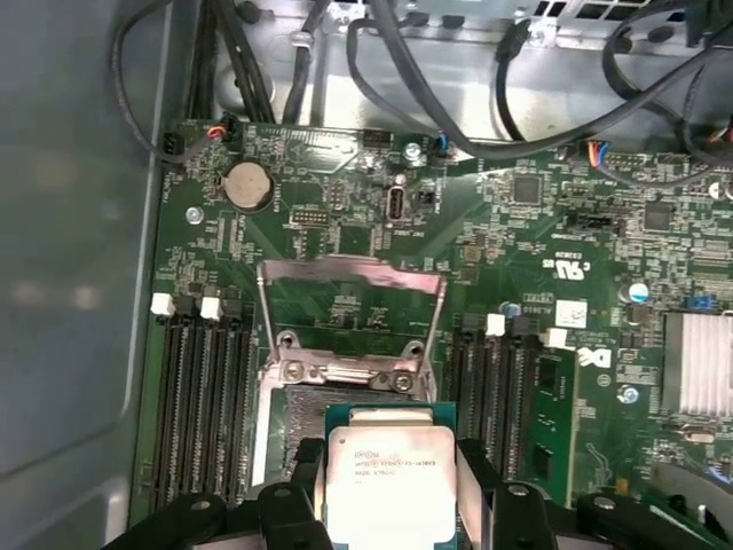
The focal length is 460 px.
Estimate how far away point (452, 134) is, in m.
0.175
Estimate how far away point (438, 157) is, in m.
0.191
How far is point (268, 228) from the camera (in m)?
0.201
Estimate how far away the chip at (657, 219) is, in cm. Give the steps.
Physical span: about 1.3 cm
Edge pixels: (656, 230), (659, 202)
Span in pixels = sqrt((659 - 656)^2 + (230 - 202)^2) = 28 px
Distance from the camera = focal length * physical span / span in pixels = 460 * 1.3 / 28 = 21.4 cm
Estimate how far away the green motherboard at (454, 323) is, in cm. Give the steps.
Physical span: about 22.4 cm
Edge pixels: (150, 323), (664, 323)
Span in pixels = 664 - 150 = 514 px
Distance from the camera = focal length * physical span / span in pixels = 460 * 22.4 / 514 = 20.0 cm
